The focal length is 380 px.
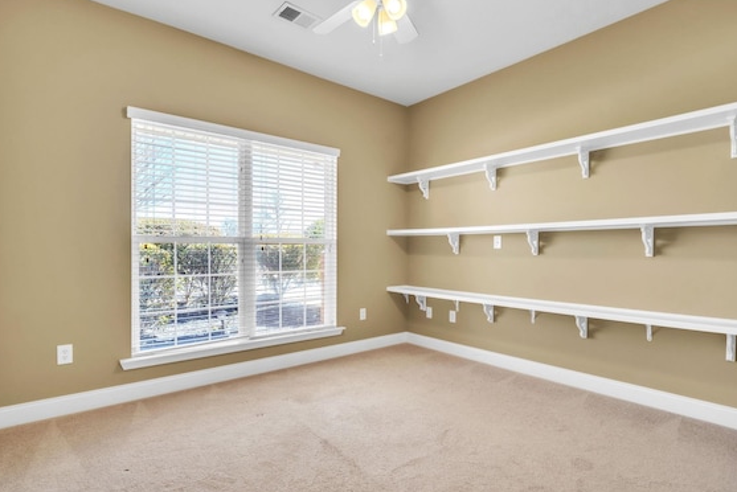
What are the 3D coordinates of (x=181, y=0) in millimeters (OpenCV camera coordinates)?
(-1302, -1711, 2675)

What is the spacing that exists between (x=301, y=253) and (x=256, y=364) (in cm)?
110

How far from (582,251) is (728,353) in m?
1.08

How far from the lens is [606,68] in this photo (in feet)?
9.84

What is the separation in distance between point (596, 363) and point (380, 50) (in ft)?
10.3

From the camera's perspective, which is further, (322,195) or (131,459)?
(322,195)

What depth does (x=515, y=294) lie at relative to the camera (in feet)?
11.7

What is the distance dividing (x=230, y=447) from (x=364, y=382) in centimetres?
130

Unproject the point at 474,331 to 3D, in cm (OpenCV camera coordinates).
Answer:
(108, 87, 391)

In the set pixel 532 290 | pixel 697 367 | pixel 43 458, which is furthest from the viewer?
pixel 532 290

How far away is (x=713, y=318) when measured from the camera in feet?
8.18

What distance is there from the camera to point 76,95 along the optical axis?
2.60 m

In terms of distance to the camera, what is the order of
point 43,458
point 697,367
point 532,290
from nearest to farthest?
point 43,458 → point 697,367 → point 532,290

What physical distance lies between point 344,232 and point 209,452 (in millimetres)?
2424

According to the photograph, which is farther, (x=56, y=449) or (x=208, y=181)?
(x=208, y=181)

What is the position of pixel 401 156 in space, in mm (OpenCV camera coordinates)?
(395, -1074, 4620)

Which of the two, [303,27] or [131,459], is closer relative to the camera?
[131,459]

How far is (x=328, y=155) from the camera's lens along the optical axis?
3.92 metres

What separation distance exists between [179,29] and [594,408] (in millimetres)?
4235

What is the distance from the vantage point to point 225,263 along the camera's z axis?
10.6 feet

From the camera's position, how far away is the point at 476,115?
390 cm

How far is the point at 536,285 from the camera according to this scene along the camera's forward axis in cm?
341

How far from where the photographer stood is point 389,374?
343 centimetres
